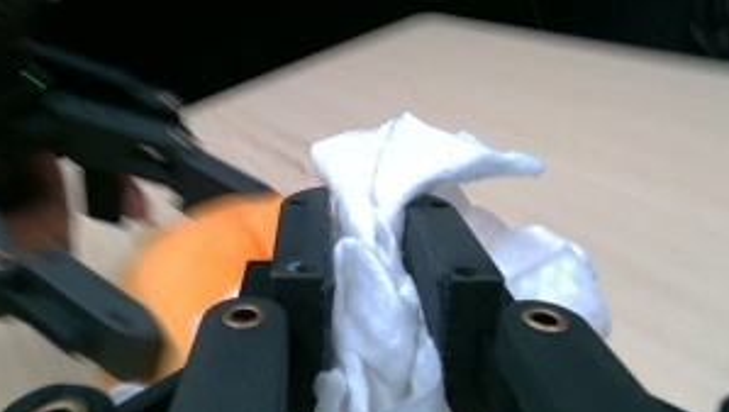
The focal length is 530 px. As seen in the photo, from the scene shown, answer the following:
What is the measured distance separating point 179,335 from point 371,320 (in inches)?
1.59

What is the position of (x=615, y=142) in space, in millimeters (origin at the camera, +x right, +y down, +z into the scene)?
(176, -45, 393)

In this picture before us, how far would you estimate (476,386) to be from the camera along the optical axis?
0.258 ft

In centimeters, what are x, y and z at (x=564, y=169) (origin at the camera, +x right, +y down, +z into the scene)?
(13.3, -2.5, 37.2)

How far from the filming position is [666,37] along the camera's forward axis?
1.54 meters

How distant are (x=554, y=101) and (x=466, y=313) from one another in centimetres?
42.0

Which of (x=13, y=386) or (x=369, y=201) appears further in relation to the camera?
(x=13, y=386)

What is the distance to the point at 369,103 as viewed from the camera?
1.620ft

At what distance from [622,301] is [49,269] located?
254mm

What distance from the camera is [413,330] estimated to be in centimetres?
8.3

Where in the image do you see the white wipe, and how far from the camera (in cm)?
(379,303), 8.4 cm

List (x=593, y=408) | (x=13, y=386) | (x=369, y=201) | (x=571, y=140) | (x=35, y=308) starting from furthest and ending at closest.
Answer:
(x=571, y=140) > (x=13, y=386) > (x=35, y=308) > (x=369, y=201) > (x=593, y=408)

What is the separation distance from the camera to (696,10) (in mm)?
1520

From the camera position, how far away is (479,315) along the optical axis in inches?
3.01

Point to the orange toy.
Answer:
(198,259)

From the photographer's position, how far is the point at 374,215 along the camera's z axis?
9.6cm

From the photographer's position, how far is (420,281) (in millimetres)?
86

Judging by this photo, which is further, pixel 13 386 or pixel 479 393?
pixel 13 386

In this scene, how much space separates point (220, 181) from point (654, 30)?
1690 mm
